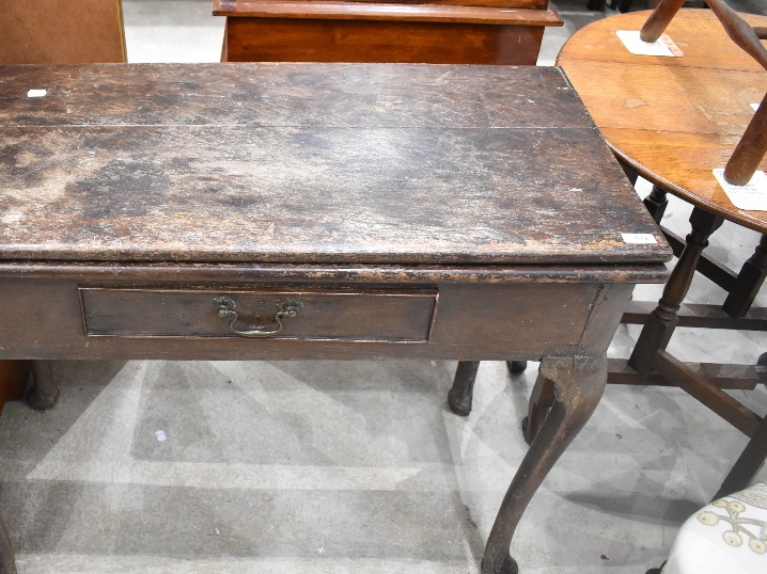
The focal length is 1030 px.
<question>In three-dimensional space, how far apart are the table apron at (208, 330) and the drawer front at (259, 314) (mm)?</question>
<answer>61</answer>
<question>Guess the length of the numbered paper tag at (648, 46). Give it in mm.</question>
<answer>109</answer>
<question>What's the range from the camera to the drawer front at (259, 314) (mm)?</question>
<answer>1119</answer>
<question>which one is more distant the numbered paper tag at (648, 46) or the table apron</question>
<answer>numbered paper tag</answer>
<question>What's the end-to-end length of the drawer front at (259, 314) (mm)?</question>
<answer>381</answer>
